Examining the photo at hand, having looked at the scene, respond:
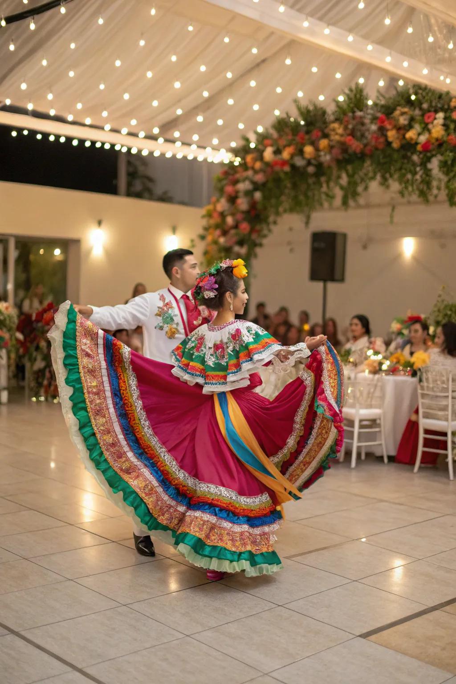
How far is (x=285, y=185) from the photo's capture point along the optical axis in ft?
28.6

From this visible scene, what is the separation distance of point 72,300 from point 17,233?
1.41 meters

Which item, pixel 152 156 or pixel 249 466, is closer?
pixel 249 466

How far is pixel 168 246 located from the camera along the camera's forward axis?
1312 centimetres

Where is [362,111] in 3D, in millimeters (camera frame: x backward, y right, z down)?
(-7996, 1357, -2329)

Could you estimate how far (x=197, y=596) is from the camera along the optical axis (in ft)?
11.5

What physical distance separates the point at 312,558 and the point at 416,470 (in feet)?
8.79

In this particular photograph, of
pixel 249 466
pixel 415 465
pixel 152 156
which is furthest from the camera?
pixel 152 156

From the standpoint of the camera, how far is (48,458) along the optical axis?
657cm

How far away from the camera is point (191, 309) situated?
4395 mm

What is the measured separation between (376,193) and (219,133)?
321 cm

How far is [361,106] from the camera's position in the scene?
796 centimetres

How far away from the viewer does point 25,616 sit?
3201 millimetres

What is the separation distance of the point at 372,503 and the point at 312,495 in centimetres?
44

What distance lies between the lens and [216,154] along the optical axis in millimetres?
11508

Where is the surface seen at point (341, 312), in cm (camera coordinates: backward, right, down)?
(-1331, 191, -49)

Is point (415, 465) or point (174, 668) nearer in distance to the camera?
point (174, 668)

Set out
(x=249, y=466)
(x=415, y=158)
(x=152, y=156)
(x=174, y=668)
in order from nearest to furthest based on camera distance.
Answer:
(x=174, y=668), (x=249, y=466), (x=415, y=158), (x=152, y=156)

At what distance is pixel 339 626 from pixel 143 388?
4.77 ft

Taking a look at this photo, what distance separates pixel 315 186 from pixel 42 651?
21.6ft

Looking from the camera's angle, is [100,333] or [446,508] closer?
[100,333]

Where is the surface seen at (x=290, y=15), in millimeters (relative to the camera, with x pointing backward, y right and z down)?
(-6484, 509, -2677)

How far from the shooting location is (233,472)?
3.69 metres
